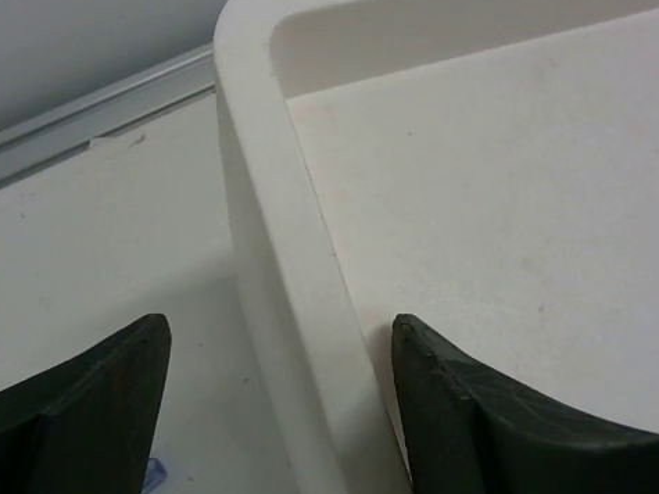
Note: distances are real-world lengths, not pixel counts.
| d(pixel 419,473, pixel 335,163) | 0.088 m |
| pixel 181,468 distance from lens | 0.342 m |
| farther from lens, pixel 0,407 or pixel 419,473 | Pixel 419,473 |
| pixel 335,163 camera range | 0.160 m |
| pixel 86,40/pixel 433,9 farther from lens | Pixel 86,40 |
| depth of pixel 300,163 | 0.131 m |
